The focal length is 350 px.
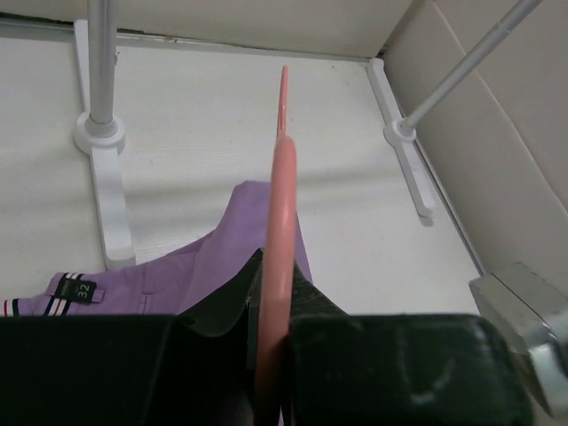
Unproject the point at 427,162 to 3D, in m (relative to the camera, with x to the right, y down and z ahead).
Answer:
(0.294, -0.115, 0.721)

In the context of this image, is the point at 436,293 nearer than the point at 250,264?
No

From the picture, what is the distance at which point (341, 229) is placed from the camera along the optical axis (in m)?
0.542

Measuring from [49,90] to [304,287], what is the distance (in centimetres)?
50.9

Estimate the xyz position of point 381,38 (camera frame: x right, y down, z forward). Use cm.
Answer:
(20.8, -39.5, 75.8)

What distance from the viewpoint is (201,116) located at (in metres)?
0.528

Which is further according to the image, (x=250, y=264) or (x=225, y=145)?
(x=225, y=145)

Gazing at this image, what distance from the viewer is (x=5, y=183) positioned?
0.386 metres

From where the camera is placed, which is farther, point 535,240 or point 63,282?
point 535,240

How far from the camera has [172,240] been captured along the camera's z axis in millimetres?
433

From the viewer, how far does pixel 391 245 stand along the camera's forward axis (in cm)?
56.9

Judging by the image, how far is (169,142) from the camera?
48.9cm

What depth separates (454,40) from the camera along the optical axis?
657 millimetres

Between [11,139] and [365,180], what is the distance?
0.506 metres

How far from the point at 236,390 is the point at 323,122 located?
0.604 meters

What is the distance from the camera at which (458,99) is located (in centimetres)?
67.0
